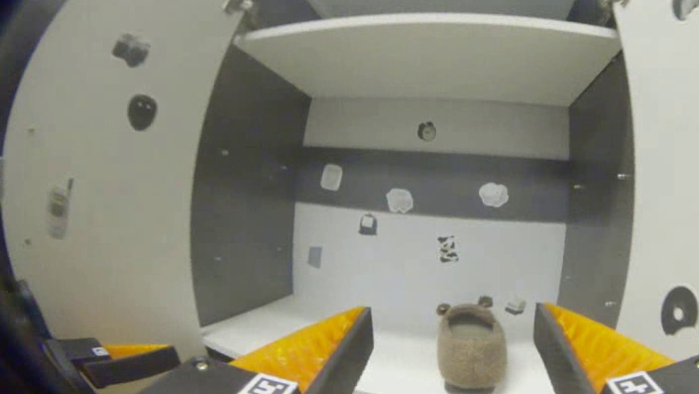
what depth is pixel [482, 17] at
Measure in millimetres. Leave out the unit.
263
Could you estimate how far pixel [407, 123] is from the camera (millimetres)? Leave out the unit.
545
From the camera's point of view, is pixel [494, 75] or pixel [663, 359] farther away?
pixel [494, 75]
Is pixel [543, 11] nearer than 720 mm to the camera or not? True or false?
true
What's farther from the viewpoint: pixel [314, 251] or pixel [661, 122]?
pixel [314, 251]
